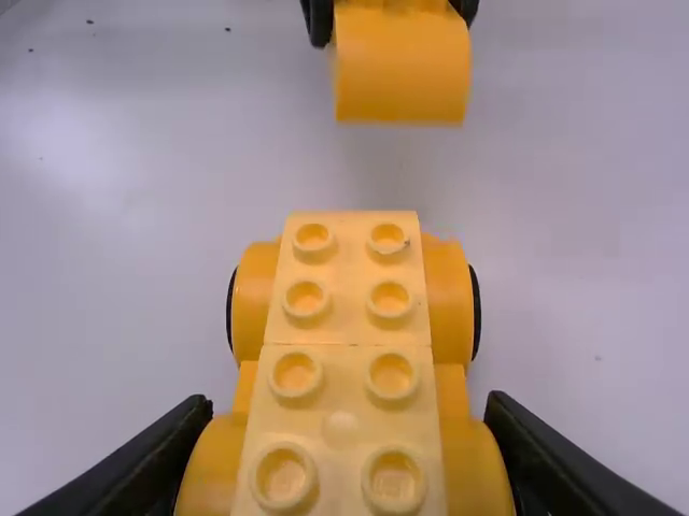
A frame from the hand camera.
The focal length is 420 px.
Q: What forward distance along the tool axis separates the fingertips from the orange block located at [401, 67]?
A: 3.6 centimetres
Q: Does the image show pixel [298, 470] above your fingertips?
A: no
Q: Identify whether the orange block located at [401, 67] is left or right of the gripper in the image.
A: right
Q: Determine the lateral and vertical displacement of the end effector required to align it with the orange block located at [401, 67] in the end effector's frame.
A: 1.2 centimetres to the right, then 7.1 centimetres up
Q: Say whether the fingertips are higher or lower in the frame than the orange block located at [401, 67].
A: lower
